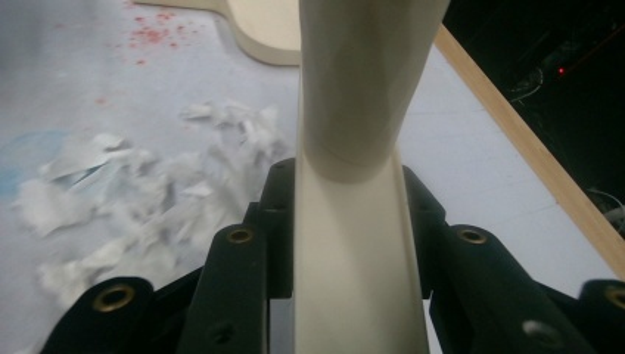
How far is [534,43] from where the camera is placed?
4.668ft

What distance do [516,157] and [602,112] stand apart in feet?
4.826

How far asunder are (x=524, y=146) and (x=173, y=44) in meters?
0.386

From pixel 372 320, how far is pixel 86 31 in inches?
10.62

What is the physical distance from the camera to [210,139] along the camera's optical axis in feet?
0.692

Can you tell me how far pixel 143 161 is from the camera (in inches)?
7.30

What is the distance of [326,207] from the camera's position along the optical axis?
83 mm

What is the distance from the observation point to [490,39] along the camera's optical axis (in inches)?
53.42

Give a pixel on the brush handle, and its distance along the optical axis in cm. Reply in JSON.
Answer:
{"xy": [354, 89], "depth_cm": 6.9}

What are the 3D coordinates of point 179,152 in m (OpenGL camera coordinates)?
(-0.082, 0.015, -0.197)

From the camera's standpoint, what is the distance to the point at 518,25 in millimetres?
1334

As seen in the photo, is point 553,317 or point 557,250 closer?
point 553,317

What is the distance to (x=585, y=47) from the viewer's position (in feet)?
4.831

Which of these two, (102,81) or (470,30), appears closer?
(102,81)

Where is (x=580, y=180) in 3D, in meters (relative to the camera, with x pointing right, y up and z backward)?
(1.160, -0.017, -1.375)

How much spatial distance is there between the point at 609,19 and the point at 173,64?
6.252ft

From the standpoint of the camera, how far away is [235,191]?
7.60 inches

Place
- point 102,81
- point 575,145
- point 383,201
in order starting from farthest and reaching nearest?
1. point 575,145
2. point 102,81
3. point 383,201
